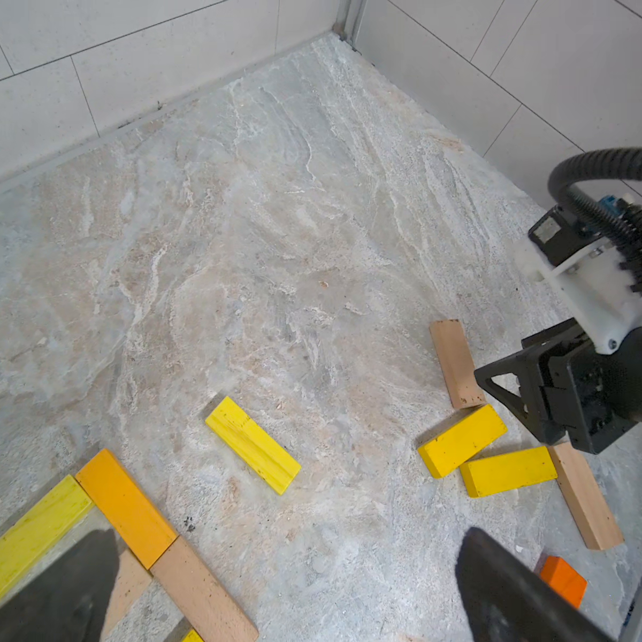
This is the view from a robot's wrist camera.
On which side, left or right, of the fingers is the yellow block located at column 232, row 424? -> left
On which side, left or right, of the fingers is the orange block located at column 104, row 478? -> left
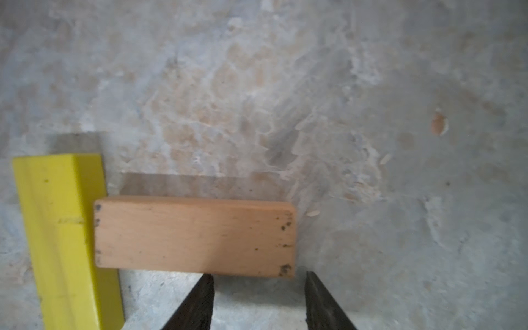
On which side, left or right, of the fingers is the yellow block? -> left
